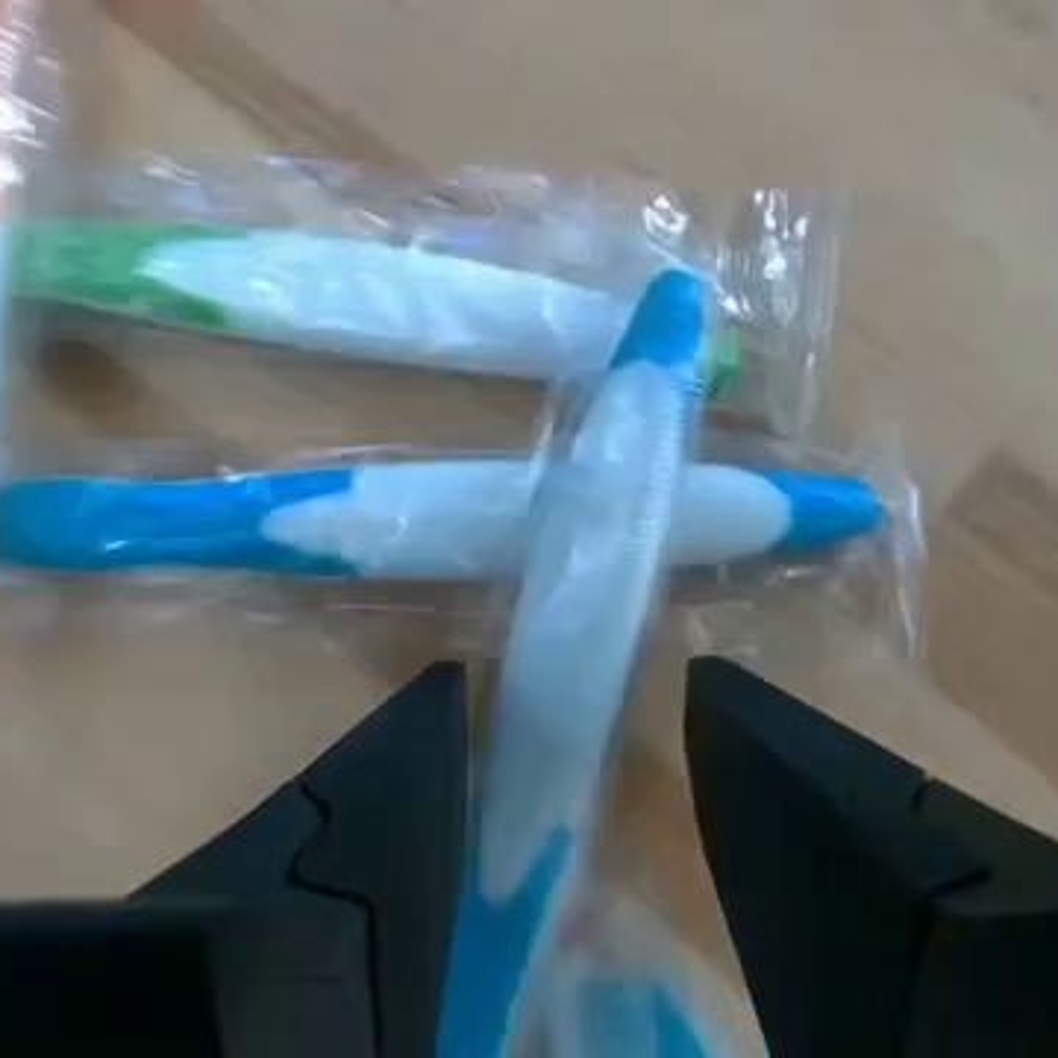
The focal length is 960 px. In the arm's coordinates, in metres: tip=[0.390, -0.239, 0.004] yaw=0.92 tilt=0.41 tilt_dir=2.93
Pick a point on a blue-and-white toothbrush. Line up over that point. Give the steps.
Blue-and-white toothbrush: pixel (586, 545)
Where the gripper would land: (594, 691)
Offset right in the picture ≈ 0.000 m
Offset up in the picture ≈ 0.016 m
Picture right, in the arm's axes = (cos(yaw), sin(yaw)) = (cos(0.92), sin(0.92)) = (0.606, 0.796)
Picture up, in the arm's axes = (-sin(yaw), cos(yaw)) = (-0.796, 0.606)
Move = offset right * picture right + offset up * picture up = 0.000 * (0.606, 0.796) + 0.016 * (-0.796, 0.606) = (-0.013, 0.010) m
Goal = tip + move = (0.390, -0.239) + (-0.013, 0.010) = (0.377, -0.229) m
Distance to move = sqrt((-0.013)^2 + 0.010^2) = 0.016 m
Lined up already (within 0.02 m)? 0.016 < 0.02, so yes
